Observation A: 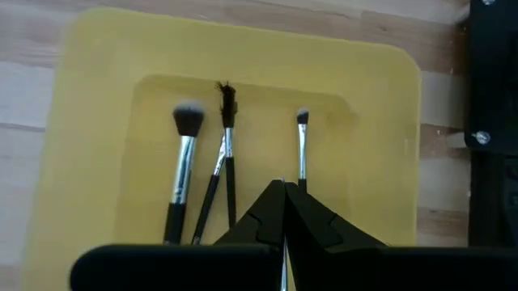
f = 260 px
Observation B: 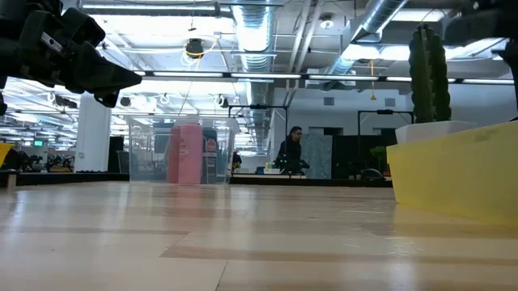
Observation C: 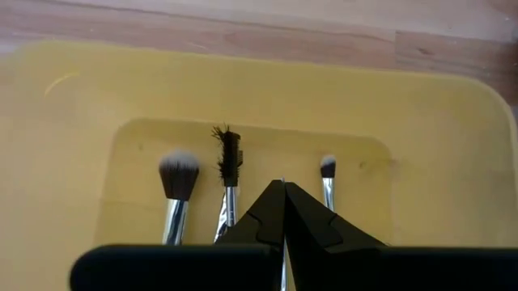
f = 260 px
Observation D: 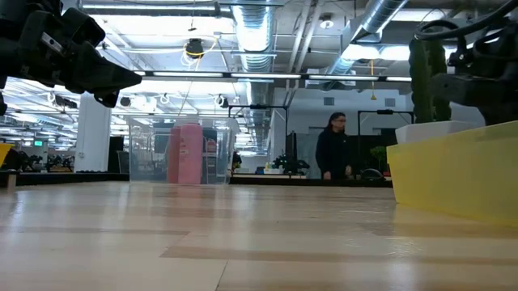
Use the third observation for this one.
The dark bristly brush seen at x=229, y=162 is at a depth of 145 millimeters.
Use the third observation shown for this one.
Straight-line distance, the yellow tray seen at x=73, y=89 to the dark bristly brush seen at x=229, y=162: 110 millimeters.
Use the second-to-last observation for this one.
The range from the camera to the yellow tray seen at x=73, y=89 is 162 millimeters.
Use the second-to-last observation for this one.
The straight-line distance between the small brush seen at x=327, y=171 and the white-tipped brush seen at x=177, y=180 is 85 millimeters.
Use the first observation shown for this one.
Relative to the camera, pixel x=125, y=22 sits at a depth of 199 millimeters.
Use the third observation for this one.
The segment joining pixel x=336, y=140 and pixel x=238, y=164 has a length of 61 millimeters.
